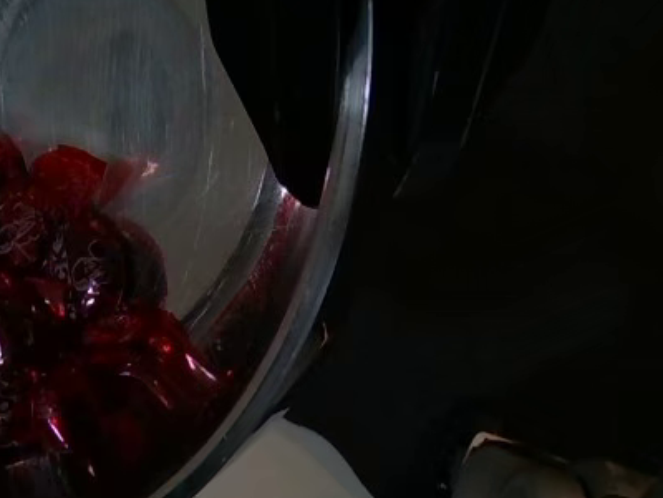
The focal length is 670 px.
Where in the image can you see a metal bowl? If it isn't there, say 'absent'.
(309, 309)

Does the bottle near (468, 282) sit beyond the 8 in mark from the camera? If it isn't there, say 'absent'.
absent

please estimate depth for pixel (65, 478)
approximately 5.3 in

